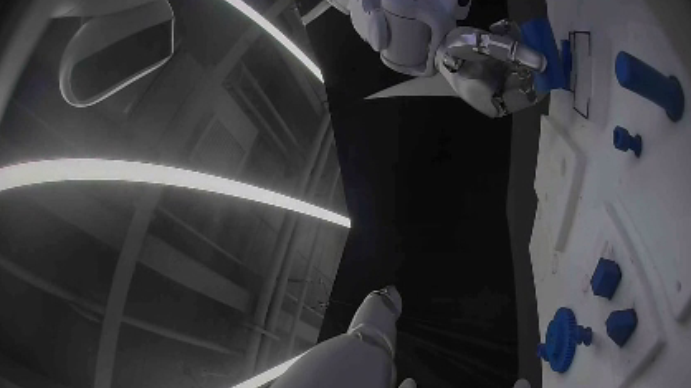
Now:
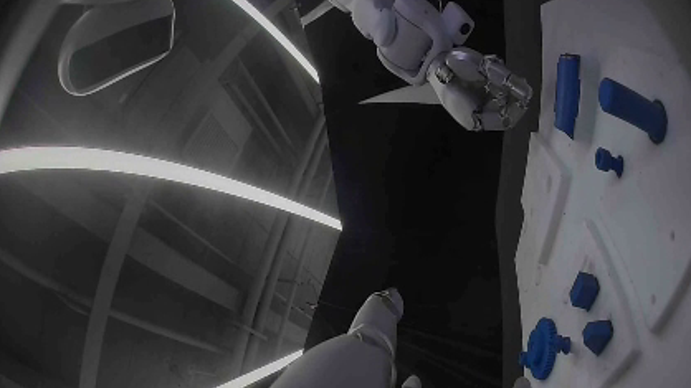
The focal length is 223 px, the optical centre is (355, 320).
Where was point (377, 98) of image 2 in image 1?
[383, 92]
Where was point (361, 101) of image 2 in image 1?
[366, 96]
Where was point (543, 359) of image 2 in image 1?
[562, 351]
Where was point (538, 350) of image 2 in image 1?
[557, 342]
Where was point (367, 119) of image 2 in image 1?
[373, 114]
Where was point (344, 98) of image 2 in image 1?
[349, 95]
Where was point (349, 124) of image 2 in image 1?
[355, 120]
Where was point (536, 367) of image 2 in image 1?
[555, 359]
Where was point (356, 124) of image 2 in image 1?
[361, 120]
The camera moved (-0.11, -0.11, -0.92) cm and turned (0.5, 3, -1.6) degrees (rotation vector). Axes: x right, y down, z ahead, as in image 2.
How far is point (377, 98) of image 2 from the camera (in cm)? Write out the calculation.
Same point in image 1: (383, 92)
Lens distortion: small
Without the rotation = (383, 92) rotated by (-0.5, -3, 1.6) degrees = (377, 98)
Shift in x = 377 - 377 = 0 px, too small to triangulate
Depth ~ 117.4 cm
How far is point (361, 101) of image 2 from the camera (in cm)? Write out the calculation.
Same point in image 1: (366, 96)
Lens distortion: small
Without the rotation = (366, 96) rotated by (-0.5, -3, 1.6) degrees = (360, 101)
Shift in x = 360 - 361 = -1 px, too small to triangulate
Depth ~ 123.8 cm
